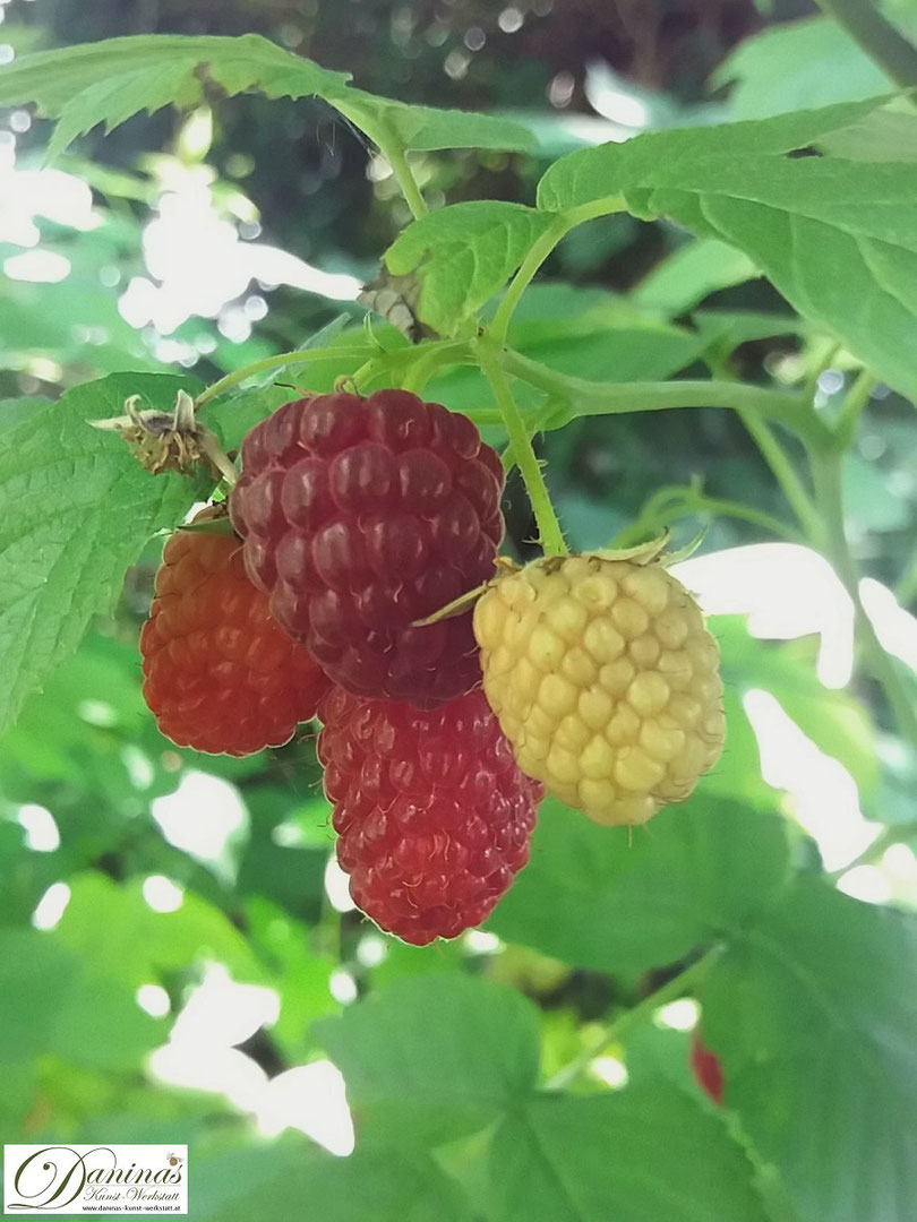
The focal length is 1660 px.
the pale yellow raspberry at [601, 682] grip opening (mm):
20
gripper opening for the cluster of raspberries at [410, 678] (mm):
41
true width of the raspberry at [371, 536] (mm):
19
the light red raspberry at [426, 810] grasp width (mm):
17
